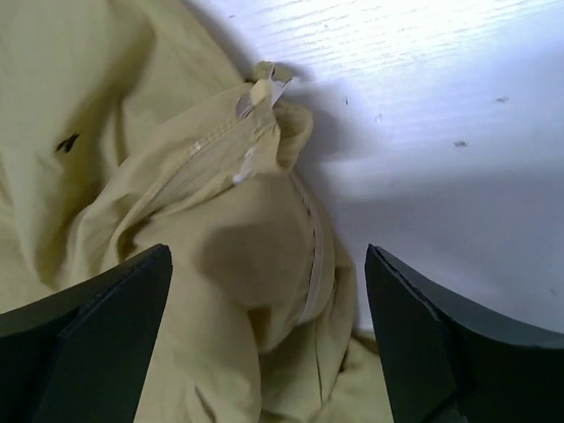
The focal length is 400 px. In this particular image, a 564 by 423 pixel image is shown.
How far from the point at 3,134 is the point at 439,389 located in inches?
9.92

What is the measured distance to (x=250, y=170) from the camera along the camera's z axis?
0.165 m

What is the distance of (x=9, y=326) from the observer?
0.072 m

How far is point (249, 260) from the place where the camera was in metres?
0.169

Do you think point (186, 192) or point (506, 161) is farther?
point (186, 192)

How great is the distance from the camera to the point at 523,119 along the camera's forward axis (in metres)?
0.150

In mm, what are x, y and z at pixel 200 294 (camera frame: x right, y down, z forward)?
(-33, 34, 162)

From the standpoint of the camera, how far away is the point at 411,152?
17.4cm

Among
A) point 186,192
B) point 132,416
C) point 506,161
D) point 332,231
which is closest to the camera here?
point 132,416

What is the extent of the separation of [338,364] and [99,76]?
189 mm

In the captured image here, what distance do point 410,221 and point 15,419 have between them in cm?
16.2

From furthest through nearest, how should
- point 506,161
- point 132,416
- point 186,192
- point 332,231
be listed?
1. point 332,231
2. point 186,192
3. point 506,161
4. point 132,416

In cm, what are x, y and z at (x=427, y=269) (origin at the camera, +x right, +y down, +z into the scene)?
(7.0, 2.8, 19.1)

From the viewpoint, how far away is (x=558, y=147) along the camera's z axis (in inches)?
5.82

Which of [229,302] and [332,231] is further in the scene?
[332,231]

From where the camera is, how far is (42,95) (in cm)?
21.0

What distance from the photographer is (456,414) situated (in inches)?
2.85

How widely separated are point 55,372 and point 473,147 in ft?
0.522

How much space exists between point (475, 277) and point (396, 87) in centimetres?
9.3

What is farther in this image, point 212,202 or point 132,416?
point 212,202

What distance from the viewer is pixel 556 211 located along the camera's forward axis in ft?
0.512

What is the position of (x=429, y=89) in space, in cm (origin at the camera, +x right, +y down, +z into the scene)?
(6.0, -5.0, 16.1)

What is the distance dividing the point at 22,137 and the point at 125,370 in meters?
0.171
